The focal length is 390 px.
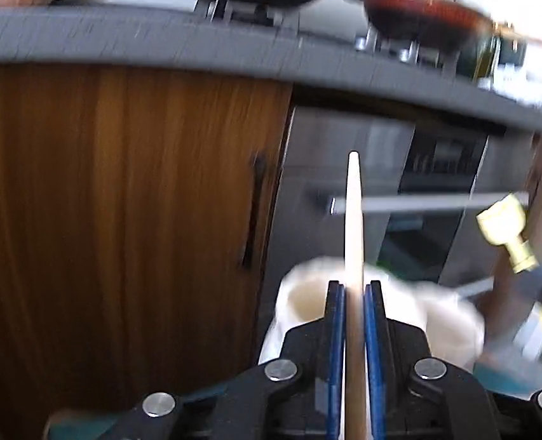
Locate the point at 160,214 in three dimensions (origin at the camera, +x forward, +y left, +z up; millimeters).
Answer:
(437, 128, 5)

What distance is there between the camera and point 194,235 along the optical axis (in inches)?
18.40

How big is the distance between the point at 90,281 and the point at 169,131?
204mm

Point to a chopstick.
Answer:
[354,228]

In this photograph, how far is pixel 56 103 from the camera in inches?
13.18

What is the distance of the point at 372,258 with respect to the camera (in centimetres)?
61.5

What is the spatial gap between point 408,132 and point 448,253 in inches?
12.06

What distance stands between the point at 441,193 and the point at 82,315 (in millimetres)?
584

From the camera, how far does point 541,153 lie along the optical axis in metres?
0.715

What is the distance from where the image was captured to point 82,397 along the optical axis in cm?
50.3

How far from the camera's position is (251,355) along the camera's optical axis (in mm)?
604

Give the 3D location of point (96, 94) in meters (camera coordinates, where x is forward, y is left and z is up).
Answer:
(0.348, 0.179, 0.119)

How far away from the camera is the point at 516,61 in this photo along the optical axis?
40.61 inches

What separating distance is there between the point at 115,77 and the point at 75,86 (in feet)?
0.141

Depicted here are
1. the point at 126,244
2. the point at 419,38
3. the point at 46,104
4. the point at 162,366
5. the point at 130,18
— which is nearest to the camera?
the point at 130,18

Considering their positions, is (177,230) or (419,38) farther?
(419,38)

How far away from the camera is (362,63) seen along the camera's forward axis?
41.6 cm

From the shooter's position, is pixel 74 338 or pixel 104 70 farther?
pixel 74 338
